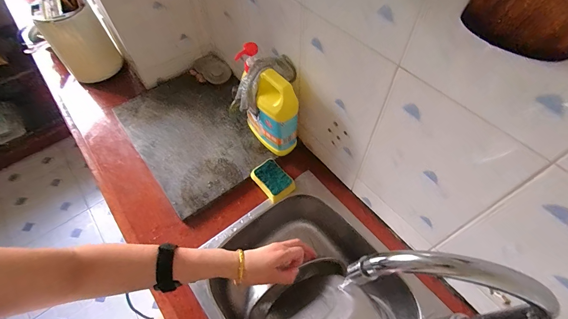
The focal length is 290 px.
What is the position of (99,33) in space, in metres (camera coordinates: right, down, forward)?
(-0.495, -0.339, 0.781)

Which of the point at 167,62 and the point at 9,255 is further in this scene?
the point at 167,62

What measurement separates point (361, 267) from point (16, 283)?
0.39m

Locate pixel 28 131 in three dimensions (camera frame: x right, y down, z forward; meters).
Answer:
(-1.385, -0.152, 1.572)

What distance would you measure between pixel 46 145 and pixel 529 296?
2085 millimetres

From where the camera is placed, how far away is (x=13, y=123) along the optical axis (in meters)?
1.53

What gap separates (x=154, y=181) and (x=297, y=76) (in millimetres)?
419

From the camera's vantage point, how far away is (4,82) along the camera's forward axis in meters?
1.44

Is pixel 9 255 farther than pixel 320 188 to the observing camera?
No

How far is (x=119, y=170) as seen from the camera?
729 mm

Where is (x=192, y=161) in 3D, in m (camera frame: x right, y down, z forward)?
(-0.229, 0.005, 0.726)

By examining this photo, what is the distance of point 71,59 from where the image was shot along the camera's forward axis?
824mm

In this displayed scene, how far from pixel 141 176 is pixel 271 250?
0.42m

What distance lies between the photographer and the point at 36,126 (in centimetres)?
158.0

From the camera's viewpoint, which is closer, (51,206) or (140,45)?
(140,45)

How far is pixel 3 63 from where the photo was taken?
4.601 ft

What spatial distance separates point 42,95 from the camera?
1548 millimetres

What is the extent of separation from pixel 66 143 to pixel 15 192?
0.34 metres

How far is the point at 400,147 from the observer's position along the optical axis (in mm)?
484

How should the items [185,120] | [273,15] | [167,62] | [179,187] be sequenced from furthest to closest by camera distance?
1. [167,62]
2. [185,120]
3. [179,187]
4. [273,15]

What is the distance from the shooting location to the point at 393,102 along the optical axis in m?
0.43

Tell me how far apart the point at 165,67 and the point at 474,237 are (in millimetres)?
909

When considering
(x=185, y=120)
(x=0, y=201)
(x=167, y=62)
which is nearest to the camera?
(x=185, y=120)
